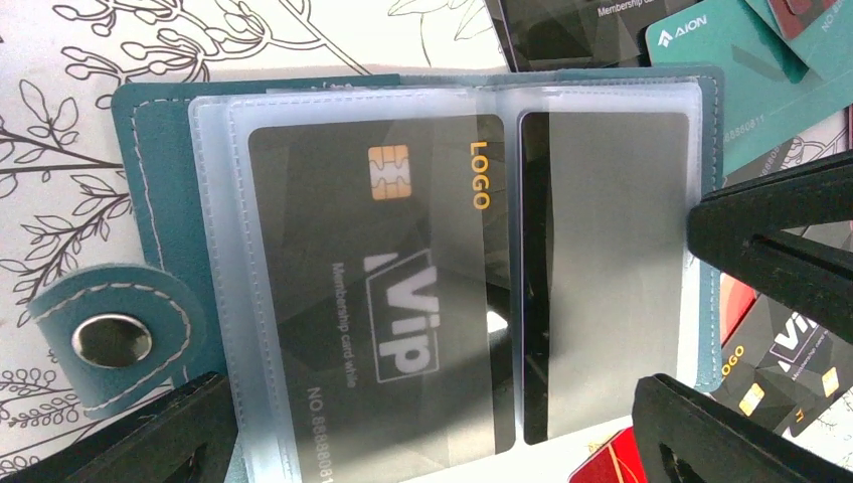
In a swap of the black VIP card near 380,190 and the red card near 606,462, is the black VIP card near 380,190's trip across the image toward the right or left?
Right.
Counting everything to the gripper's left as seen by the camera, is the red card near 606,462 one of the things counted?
No.
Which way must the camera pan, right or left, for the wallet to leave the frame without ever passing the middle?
Right.
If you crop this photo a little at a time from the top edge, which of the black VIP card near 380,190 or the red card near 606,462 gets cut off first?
The black VIP card.
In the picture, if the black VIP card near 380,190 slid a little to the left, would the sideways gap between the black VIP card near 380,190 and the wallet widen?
No.
